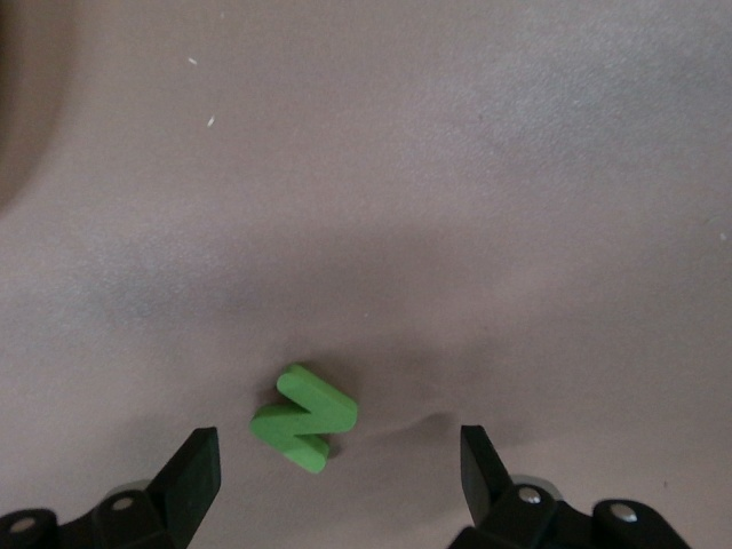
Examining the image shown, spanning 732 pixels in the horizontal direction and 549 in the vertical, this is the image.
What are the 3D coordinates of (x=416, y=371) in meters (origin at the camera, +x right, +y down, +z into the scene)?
(0.018, 0.034, 0.161)

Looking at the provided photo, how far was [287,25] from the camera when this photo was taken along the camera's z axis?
145mm

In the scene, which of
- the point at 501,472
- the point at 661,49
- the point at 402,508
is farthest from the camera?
the point at 402,508

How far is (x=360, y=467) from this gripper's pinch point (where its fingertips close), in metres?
0.02

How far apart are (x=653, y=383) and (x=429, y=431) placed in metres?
0.08

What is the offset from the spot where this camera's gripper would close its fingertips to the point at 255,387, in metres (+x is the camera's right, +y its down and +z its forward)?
(-0.032, -0.018, 0.003)

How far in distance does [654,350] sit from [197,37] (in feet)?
0.63

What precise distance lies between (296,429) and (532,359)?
88mm

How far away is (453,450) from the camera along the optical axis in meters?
0.17

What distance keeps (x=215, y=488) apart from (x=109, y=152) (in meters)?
0.12

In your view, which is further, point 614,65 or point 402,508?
point 402,508

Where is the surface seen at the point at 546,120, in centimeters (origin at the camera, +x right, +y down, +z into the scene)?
(5.8, -5.1, 14.4)

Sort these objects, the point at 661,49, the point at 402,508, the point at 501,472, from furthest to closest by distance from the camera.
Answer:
the point at 402,508 → the point at 661,49 → the point at 501,472

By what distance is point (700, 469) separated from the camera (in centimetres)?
16.0

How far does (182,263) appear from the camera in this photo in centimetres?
16.0

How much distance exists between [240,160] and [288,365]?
0.07 meters

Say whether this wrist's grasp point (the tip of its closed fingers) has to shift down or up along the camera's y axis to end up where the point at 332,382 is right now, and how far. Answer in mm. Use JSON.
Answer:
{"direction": "up", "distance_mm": 20}

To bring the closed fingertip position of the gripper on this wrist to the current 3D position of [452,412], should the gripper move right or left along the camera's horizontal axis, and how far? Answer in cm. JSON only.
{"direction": "right", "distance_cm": 4.2}

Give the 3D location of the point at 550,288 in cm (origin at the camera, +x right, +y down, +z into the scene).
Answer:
(6.3, 0.4, 15.3)

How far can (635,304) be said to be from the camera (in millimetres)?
152

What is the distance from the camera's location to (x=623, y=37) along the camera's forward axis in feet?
0.46

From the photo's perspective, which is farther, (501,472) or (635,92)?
(635,92)

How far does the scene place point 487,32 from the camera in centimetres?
14.1

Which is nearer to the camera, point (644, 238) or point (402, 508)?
point (644, 238)

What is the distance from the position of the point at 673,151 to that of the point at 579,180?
0.101ft

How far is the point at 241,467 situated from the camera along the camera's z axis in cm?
17.2

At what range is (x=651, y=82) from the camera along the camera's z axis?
0.460 feet
